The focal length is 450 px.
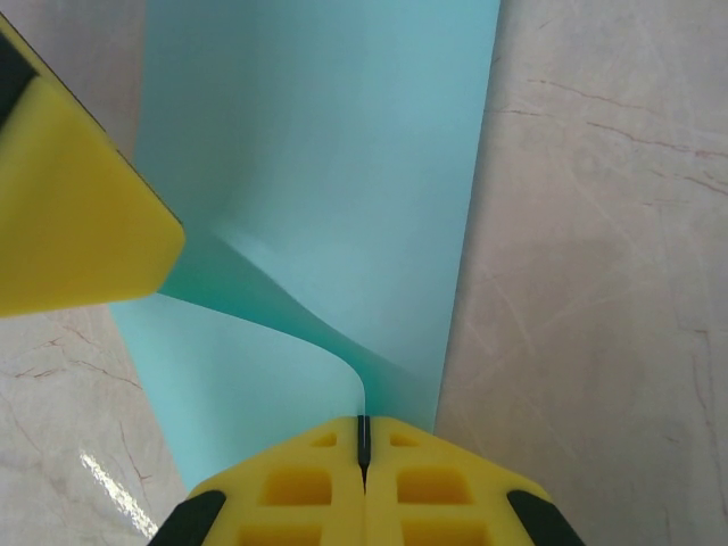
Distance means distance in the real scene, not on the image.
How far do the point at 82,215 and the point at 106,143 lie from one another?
11mm

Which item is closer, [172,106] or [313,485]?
[313,485]

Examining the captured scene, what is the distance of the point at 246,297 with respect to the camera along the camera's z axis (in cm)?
10.8

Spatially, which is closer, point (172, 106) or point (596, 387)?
point (596, 387)

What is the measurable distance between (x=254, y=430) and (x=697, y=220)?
0.325 ft

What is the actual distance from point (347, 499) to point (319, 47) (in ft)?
0.314

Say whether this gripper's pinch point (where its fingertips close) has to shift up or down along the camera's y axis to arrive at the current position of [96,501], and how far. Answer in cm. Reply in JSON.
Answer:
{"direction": "down", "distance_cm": 2.8}

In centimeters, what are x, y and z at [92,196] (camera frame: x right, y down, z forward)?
(-4.0, -1.2, 6.6)

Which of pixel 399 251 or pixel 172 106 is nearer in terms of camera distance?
pixel 399 251

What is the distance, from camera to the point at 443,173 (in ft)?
0.306

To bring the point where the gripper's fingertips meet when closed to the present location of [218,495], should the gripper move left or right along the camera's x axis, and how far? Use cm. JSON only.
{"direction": "left", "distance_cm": 2.1}

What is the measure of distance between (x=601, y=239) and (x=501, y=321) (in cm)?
2.4

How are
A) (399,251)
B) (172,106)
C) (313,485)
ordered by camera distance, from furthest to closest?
(172,106)
(399,251)
(313,485)

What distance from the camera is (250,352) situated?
0.106 metres

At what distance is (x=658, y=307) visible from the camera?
7.8 cm

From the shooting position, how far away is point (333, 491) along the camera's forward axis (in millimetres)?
62

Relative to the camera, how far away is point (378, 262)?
0.097 metres

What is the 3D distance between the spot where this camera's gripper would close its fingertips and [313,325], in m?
0.027

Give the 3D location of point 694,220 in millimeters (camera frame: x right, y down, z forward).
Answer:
(58, -9, 77)

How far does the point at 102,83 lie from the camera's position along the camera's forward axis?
0.428 ft

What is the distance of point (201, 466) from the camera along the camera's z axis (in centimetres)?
11.0

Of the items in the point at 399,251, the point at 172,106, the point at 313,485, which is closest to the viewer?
the point at 313,485

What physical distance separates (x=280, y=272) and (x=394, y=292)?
2.8 centimetres

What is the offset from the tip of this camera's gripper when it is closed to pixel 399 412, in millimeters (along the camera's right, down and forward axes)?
(7, -6, 0)

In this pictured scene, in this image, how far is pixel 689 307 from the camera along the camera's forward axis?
0.251 feet

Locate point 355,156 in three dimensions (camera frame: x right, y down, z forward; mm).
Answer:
(-1, -27, 100)
